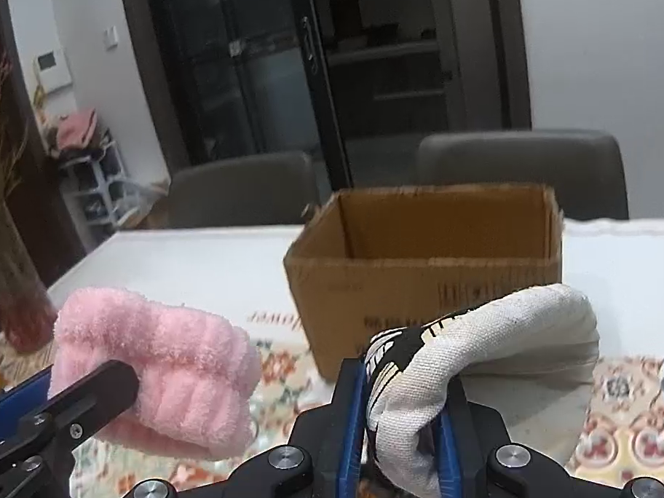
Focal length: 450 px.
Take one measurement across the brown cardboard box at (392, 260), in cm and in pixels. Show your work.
Physical size ≈ 26.8 cm
Endpoints: (295, 303), (552, 191)
Apparent size = sqrt((552 - 295)^2 + (303 - 191)^2) = 280 px
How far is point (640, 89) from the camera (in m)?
1.212
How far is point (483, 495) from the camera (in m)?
0.069
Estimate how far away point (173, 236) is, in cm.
86.4
